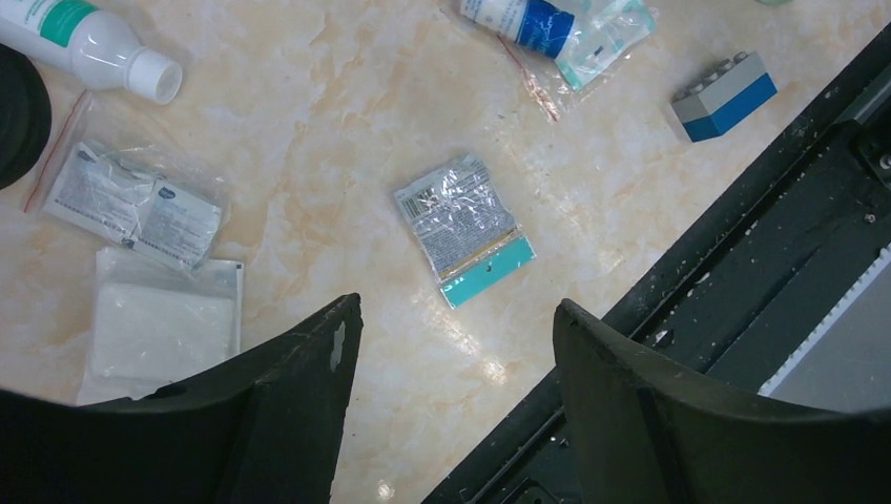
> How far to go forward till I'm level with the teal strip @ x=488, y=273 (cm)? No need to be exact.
13cm
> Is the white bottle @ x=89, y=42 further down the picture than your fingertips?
no
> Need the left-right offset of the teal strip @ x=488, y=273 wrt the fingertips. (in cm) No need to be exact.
3cm to the right
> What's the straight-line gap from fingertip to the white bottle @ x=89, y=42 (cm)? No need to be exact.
27cm
